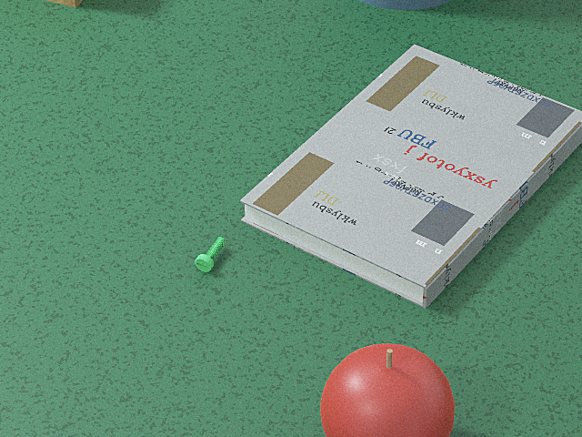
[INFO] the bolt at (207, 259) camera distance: 942 mm
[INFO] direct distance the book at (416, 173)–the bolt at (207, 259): 127 mm
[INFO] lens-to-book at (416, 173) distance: 983 mm
